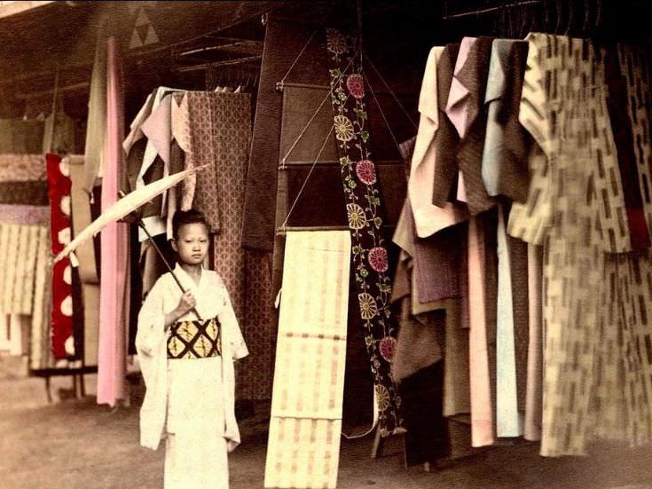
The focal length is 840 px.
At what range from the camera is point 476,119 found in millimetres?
3755

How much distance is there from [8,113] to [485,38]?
4.10 metres

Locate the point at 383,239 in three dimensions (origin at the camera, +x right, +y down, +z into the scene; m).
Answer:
(0.31, -0.03, 4.49)

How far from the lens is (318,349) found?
4063 mm

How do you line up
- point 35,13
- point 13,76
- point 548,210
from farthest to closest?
point 13,76 > point 35,13 > point 548,210

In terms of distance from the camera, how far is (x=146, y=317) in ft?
12.8

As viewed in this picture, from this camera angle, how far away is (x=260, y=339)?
4.75 meters

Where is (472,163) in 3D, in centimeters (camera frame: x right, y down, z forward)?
(65, -36, 373)

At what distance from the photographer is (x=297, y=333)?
13.3ft

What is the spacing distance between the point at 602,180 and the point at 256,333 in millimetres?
2057

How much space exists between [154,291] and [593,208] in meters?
2.04

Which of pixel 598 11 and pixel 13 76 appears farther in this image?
pixel 13 76

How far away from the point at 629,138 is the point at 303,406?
6.47 ft

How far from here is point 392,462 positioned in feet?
16.2

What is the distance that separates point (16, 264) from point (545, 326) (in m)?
4.04

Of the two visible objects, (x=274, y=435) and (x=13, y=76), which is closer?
(x=274, y=435)

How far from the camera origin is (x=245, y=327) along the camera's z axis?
4700mm

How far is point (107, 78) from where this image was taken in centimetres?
441

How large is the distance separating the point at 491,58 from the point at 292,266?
4.41ft

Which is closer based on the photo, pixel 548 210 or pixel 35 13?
pixel 548 210

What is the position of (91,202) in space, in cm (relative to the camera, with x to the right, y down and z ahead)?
(-154, -27, 552)

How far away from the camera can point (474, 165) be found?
12.2ft

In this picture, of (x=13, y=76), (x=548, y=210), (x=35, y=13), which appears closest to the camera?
(x=548, y=210)
